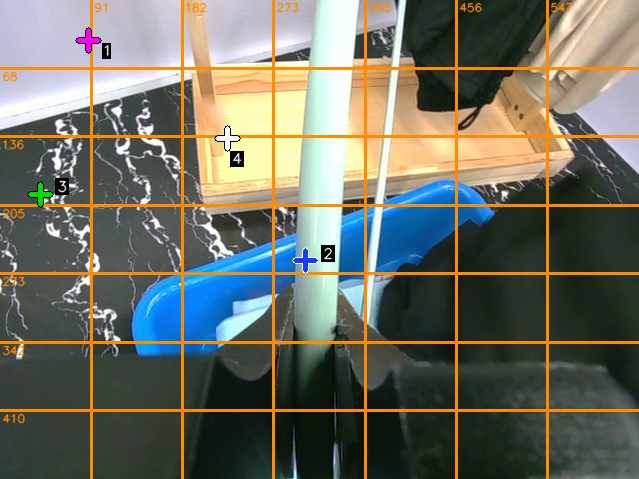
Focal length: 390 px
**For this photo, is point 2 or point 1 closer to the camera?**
Point 2.

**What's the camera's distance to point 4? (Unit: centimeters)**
59.4 cm.

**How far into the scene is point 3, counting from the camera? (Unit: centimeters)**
52.0 cm.

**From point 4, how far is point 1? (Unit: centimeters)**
23.5 cm.

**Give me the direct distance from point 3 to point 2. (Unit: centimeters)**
57.0 cm.

